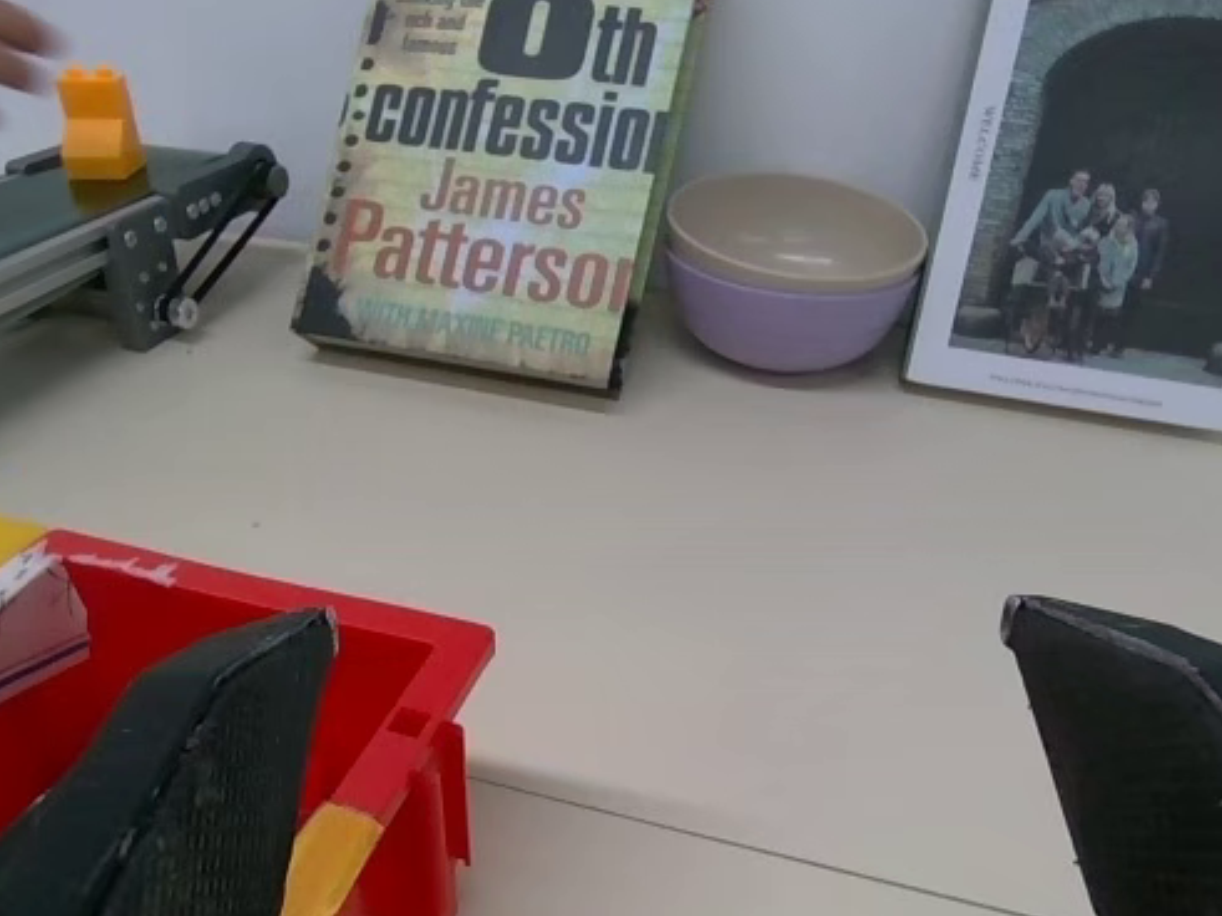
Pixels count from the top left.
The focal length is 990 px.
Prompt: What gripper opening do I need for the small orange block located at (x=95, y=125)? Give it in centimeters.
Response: around 3.8cm

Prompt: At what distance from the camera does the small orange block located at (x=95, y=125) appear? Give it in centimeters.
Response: around 52.3cm

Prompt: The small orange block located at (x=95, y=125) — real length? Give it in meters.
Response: around 0.056m

